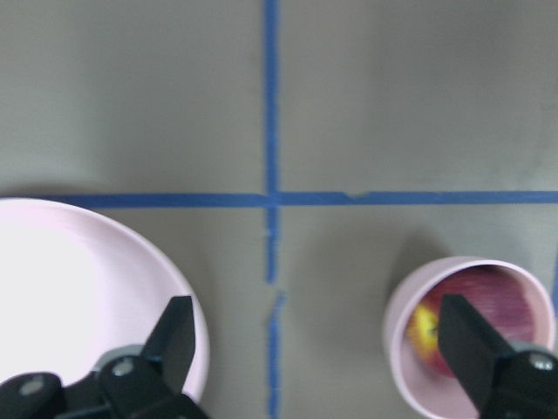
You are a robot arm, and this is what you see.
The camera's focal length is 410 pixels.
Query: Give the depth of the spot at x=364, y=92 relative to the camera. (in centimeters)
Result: 28.2 centimeters.
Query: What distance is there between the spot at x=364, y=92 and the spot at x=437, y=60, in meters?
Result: 0.057 meters.
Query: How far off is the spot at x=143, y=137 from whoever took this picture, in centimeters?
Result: 26.6 centimeters.
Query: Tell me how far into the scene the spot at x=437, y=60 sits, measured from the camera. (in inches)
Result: 11.2 inches.
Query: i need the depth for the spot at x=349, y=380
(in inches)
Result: 12.9 inches.
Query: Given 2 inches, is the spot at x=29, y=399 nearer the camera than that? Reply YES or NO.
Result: NO.
